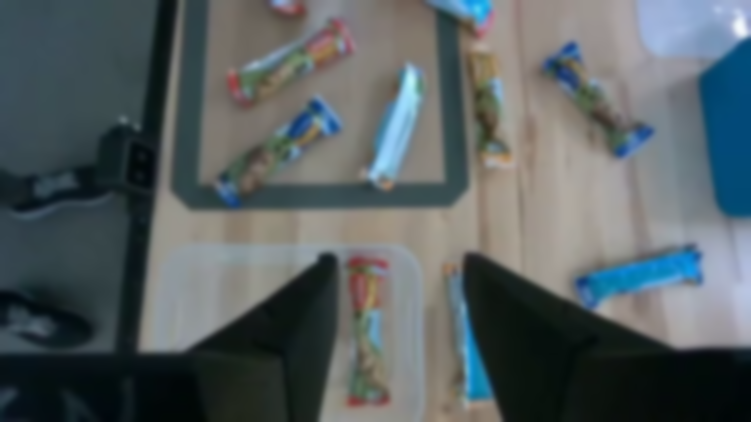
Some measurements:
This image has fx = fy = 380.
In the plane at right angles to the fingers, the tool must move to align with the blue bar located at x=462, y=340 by 7 cm right and 18 cm down.
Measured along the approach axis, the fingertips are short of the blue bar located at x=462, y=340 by 18 cm.
